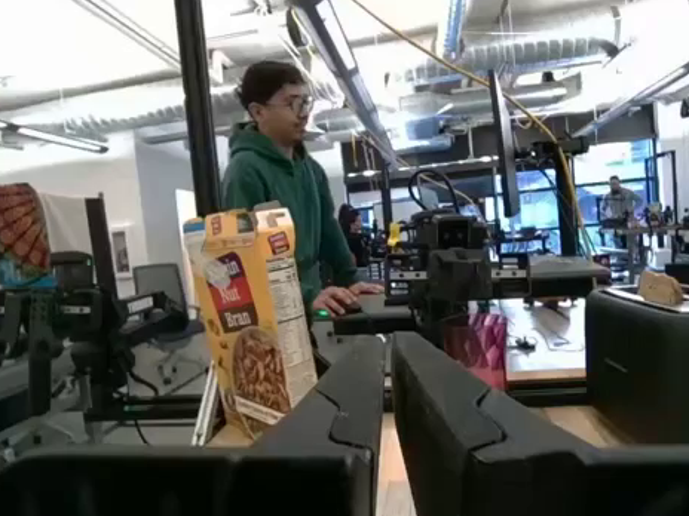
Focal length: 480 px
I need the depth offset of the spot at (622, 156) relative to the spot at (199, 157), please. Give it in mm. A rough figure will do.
roughly 4742 mm
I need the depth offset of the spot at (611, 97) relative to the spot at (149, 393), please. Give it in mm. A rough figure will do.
roughly 4509 mm
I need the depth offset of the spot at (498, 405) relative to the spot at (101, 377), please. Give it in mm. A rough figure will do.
roughly -779 mm
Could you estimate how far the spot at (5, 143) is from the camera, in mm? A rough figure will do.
roughly 5210 mm
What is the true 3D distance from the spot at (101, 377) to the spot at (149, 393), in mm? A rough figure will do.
roughly 150 mm
